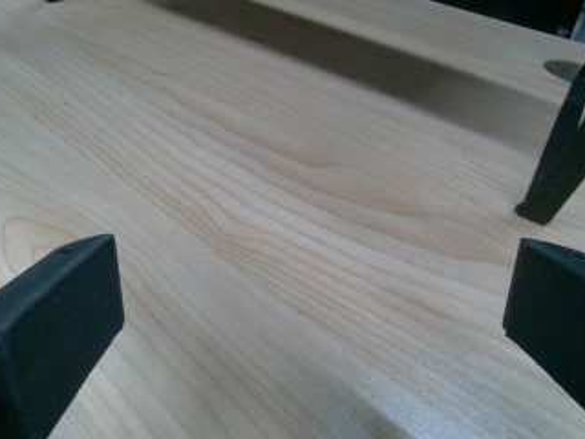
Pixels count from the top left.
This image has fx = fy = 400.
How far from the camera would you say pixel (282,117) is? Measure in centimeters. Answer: 19.9
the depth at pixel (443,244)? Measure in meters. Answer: 0.150
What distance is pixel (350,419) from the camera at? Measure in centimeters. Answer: 10.4
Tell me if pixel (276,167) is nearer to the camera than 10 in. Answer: Yes
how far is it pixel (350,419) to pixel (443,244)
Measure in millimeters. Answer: 75
